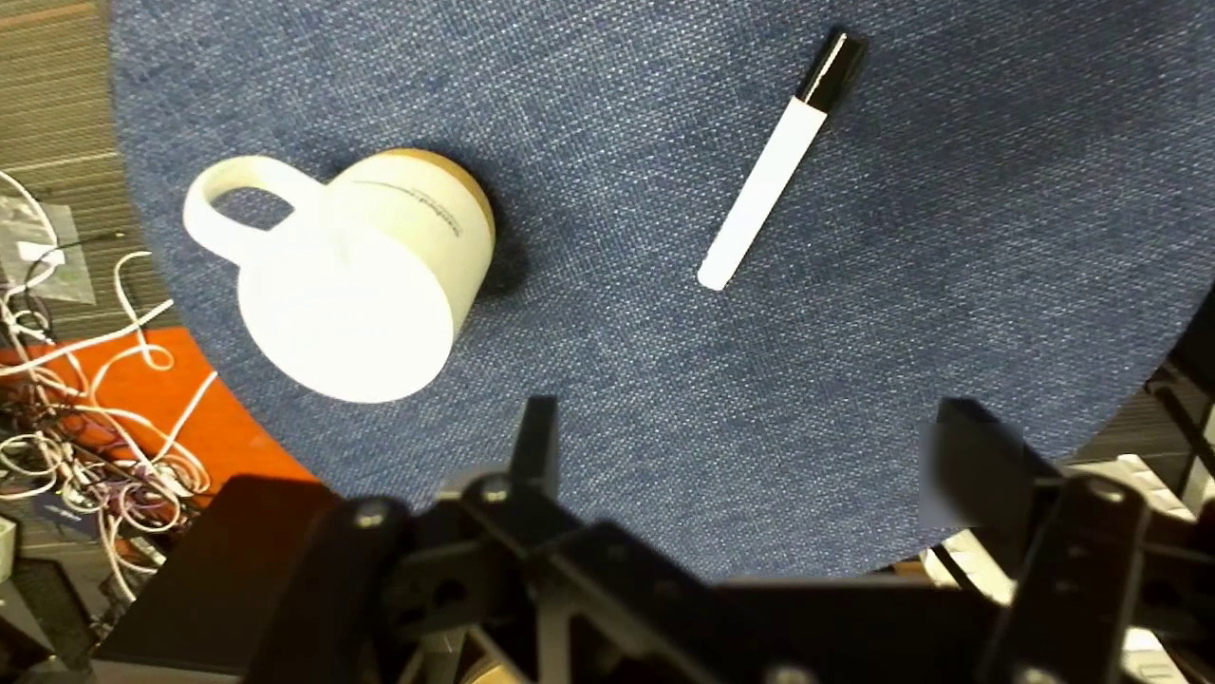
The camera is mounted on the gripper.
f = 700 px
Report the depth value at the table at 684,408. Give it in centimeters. About 44.2 cm.
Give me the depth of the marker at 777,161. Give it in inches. Roughly 13.1 in from the viewpoint.
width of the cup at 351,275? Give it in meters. Around 0.105 m across.
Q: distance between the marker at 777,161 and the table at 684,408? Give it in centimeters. 17.1 cm or so.
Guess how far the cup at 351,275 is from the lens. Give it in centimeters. 27.7 cm.
